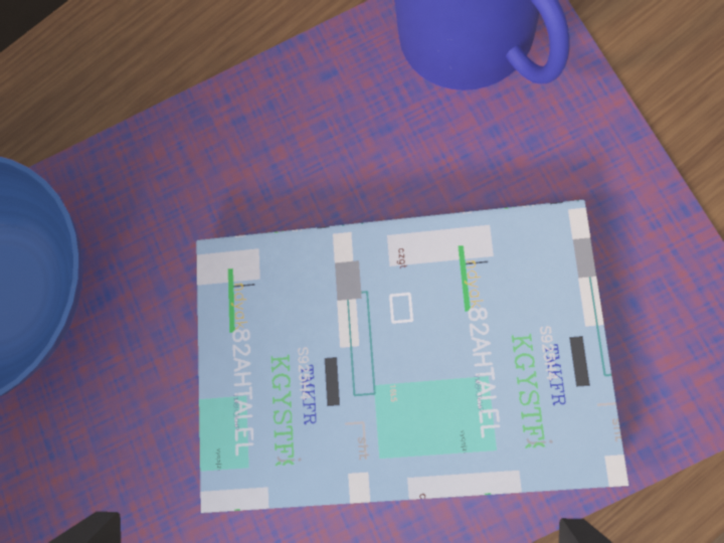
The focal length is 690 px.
the book near (404, 361) distance from pixel (483, 203): 10.9 centimeters
camera-to-book near (404, 361) distance: 37.5 centimeters
pixel (483, 203) depth: 41.3 centimeters
camera proximity pixel (129, 175) vs pixel (472, 540): pixel (472, 540)
pixel (393, 93) depth estimate: 43.6 centimeters
